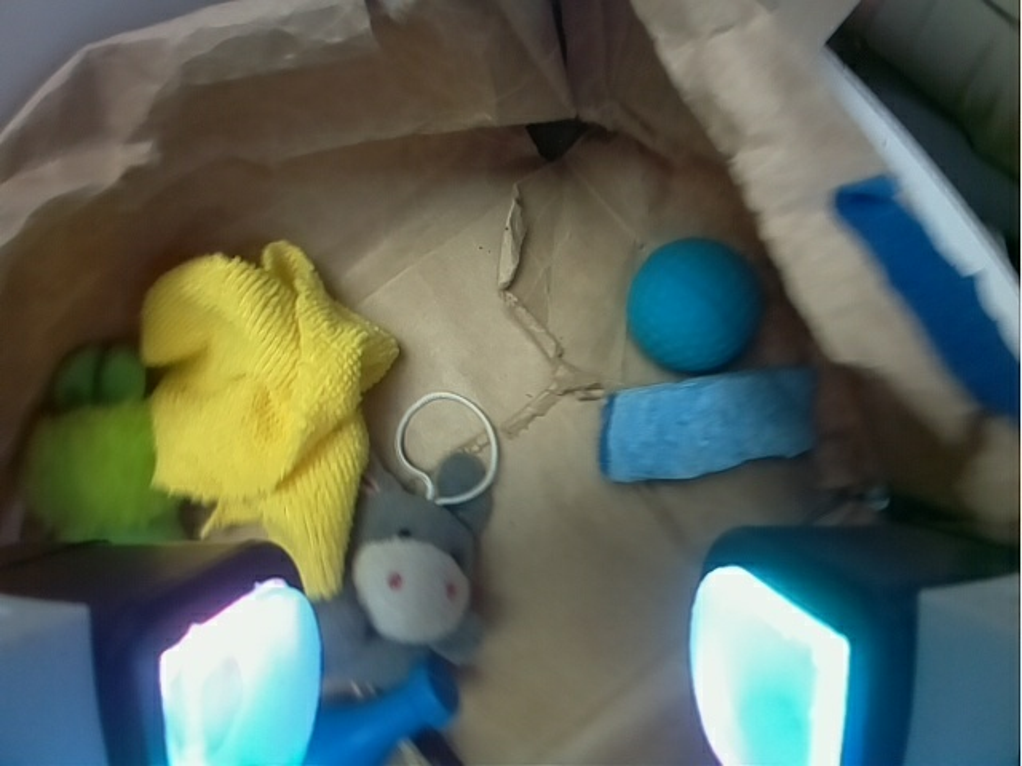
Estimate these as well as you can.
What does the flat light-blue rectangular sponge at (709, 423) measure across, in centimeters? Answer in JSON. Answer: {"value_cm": 2.8}
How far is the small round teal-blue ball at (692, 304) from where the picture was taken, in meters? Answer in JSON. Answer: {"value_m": 0.153}
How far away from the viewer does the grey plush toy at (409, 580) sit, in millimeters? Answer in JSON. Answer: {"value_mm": 131}
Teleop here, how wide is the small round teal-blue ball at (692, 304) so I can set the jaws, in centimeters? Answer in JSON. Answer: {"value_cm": 4.0}
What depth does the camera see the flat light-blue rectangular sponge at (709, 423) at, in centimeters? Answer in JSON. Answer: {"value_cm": 15.0}
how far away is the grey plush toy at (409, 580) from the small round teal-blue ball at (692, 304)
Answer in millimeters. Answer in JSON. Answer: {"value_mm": 110}
